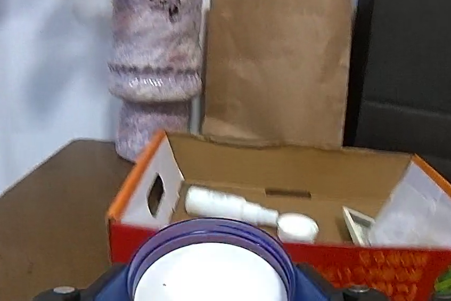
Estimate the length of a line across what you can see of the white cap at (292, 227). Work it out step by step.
Actual size ≈ 4.4 cm
Edge pixels: (276, 226), (318, 229)
Apparent size = √((318 − 276)² + (229 − 226)²) = 42 px
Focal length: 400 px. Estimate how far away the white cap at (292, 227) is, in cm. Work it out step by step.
Distance = focal length × actual size / apparent size = 400 × 4.4 / 42 = 41.9 cm
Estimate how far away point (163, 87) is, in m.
0.507
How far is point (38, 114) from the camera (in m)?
0.680
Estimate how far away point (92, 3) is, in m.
0.595
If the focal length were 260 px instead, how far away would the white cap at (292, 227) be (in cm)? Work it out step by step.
Distance = focal length × actual size / apparent size = 260 × 4.4 / 42 = 27.2 cm
